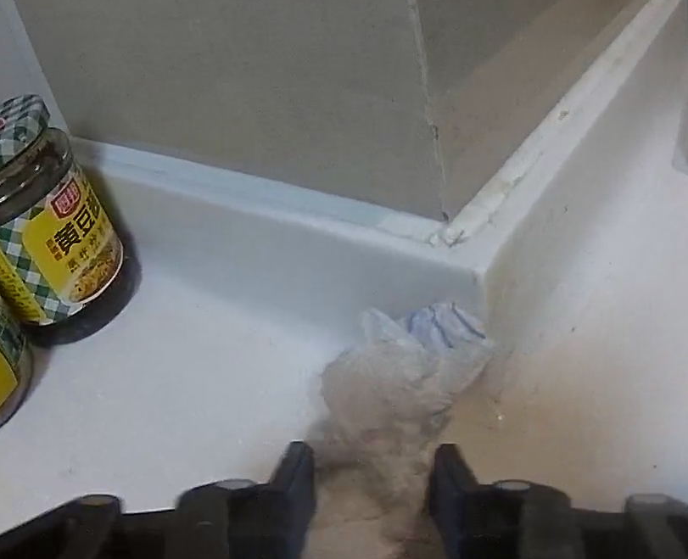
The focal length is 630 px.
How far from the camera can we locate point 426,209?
0.582 feet

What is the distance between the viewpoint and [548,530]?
0.084 m

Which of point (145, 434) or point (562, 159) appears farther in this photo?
point (145, 434)

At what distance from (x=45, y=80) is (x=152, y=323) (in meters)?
0.135

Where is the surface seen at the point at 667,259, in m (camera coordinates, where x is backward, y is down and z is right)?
(-0.226, -0.009, 0.126)

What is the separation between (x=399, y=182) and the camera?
0.578 feet

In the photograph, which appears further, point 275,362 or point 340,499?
point 275,362

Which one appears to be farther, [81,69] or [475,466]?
[81,69]

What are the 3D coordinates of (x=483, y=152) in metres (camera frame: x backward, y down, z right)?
(-0.179, -0.037, 0.040)

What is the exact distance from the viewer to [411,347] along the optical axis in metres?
0.160

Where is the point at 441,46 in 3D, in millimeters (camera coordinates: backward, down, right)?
(-149, -58, 24)

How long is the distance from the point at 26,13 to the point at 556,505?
0.957 feet

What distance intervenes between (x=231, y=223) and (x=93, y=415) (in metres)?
0.093

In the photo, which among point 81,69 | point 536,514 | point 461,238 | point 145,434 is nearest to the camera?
point 536,514

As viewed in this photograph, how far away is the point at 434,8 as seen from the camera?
0.142 metres

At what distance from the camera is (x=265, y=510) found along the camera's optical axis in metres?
0.104

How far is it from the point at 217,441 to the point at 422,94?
132 millimetres

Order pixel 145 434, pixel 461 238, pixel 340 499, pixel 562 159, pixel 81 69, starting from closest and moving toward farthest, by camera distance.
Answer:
1. pixel 340 499
2. pixel 461 238
3. pixel 562 159
4. pixel 145 434
5. pixel 81 69

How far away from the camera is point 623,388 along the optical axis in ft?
0.614

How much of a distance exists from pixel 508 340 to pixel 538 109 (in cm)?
7.9

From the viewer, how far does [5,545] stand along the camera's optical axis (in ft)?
0.254

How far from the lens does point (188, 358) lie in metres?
0.243

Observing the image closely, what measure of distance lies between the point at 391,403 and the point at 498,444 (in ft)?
0.170
